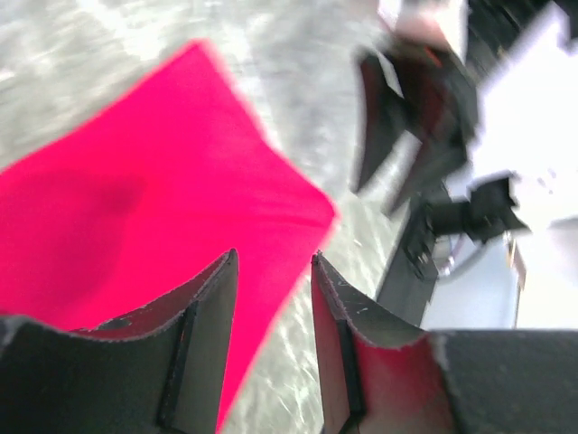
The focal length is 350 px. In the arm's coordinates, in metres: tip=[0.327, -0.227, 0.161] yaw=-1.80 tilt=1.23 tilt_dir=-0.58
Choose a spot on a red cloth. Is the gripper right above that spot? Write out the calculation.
Red cloth: at (169, 181)
Going straight down, the gripper lands at: (147, 271)
Error right in the image: about 0.010 m
Error up in the image: about 0.067 m
Image right, in the arm's axes = (cos(yaw), sin(yaw)) = (cos(-1.80), sin(-1.80)) = (-0.227, -0.974)
Image up, in the arm's axes = (-sin(yaw), cos(yaw)) = (0.974, -0.227)
Move = error right * image right + error up * image up = 0.010 * (-0.227, -0.974) + 0.067 * (0.974, -0.227) = (0.063, -0.025) m
New position = tip + move = (0.327, -0.227) + (0.063, -0.025) = (0.390, -0.252) m
Distance to move = sqrt(0.063^2 + (-0.025)^2) = 0.068 m
Lined up (within 0.02 m)? 0.068 >= 0.02, so no
